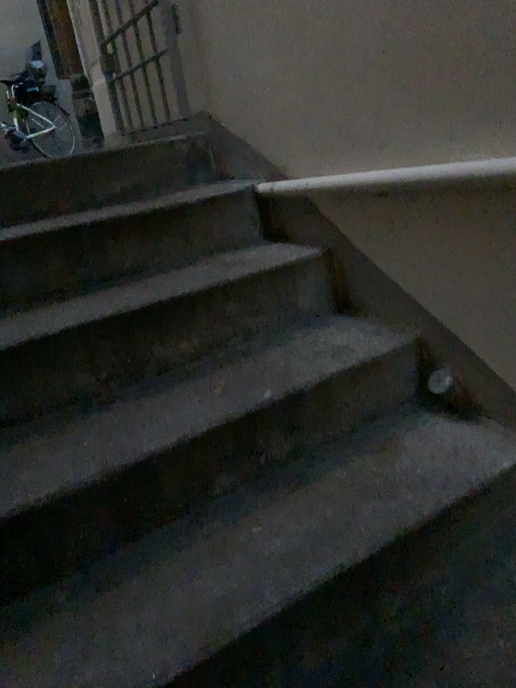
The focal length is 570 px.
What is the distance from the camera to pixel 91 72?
284 centimetres

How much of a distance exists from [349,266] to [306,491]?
26.9 inches

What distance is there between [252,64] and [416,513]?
131cm

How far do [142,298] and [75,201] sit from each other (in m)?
0.63

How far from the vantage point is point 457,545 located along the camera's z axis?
1.14 m

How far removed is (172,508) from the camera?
1.12 meters

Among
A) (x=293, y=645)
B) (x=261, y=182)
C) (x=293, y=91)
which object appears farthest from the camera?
(x=261, y=182)

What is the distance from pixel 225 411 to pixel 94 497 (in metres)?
0.30

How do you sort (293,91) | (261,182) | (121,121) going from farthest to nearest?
1. (121,121)
2. (261,182)
3. (293,91)

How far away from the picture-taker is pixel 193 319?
142 cm

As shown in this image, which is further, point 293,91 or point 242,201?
point 242,201

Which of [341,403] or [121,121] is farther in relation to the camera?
[121,121]

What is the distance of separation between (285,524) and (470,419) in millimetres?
544

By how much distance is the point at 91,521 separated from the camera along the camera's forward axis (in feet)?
3.44

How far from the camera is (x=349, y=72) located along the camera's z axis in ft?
4.30

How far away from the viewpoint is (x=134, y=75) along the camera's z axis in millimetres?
2406

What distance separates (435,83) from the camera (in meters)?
1.12

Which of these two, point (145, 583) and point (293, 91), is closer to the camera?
point (145, 583)

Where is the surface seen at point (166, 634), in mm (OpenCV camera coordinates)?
(-139, 459, 879)

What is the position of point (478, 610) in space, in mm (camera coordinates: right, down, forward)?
(411, 507, 1057)

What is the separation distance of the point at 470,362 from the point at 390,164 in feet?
1.61

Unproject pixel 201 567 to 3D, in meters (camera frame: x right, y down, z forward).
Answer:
(-0.10, 0.40, 1.00)

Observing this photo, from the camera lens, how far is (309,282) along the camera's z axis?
1.58 meters
